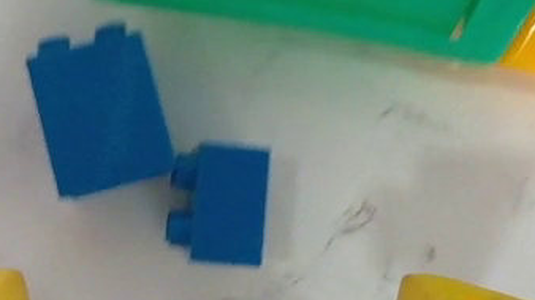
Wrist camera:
Suppose the picture is spun 180°: on which side of the smaller blue brick at (222,201) does the larger blue brick at (97,114) land, left or right?
=> right
From which side should air be blown at the larger blue brick at (97,114) to move it toward the photo's middle, left or right?
=> left
